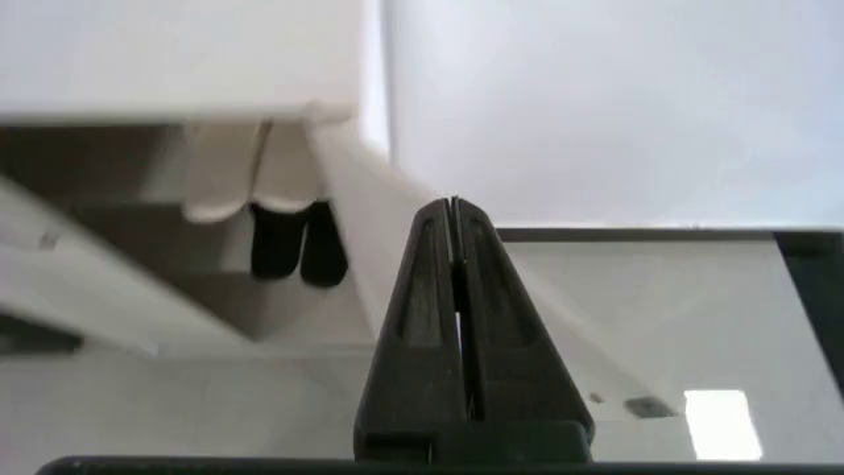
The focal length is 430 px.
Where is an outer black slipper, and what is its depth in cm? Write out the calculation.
Position in the image: (280, 226)
Edge pixels: (253, 241), (301, 241)
Size in pixels = 301 − 253 = 48 px
True size ≈ 7.5 cm
Distance from the camera = focal length × true size ÷ size in pixels = 430 × 7.5 ÷ 48 = 67.2 cm
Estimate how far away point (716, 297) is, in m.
1.013
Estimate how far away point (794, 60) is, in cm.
59.2
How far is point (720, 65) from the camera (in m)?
0.601
